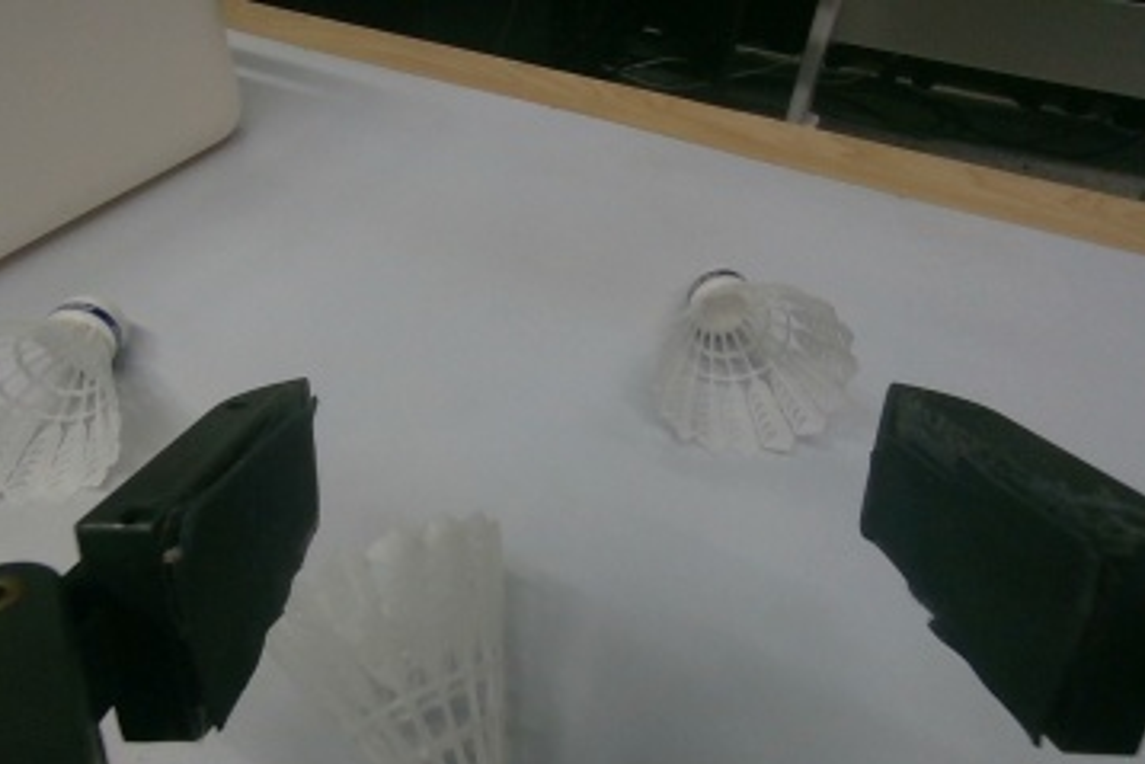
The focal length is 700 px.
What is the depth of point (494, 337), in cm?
28.7
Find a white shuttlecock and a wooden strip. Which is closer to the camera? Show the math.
White shuttlecock: at (1, 404), depth ≈ 23.1 cm
Wooden strip: at (1082, 215), depth ≈ 38.5 cm
Depths: 23.1 < 38.5
Closer: white shuttlecock
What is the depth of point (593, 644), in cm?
20.2
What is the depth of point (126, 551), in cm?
6.0
